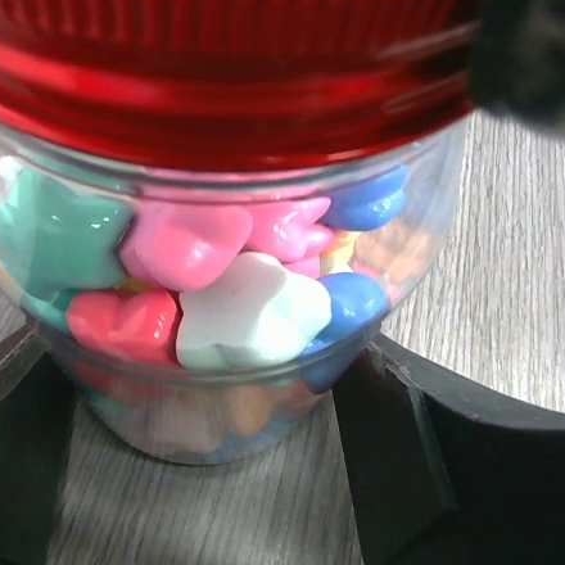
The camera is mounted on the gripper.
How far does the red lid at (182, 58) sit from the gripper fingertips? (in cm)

10.8

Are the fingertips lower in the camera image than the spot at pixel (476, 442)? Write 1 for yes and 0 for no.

0

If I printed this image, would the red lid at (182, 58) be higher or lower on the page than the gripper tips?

higher

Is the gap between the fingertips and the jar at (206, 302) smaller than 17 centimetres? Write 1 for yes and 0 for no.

1

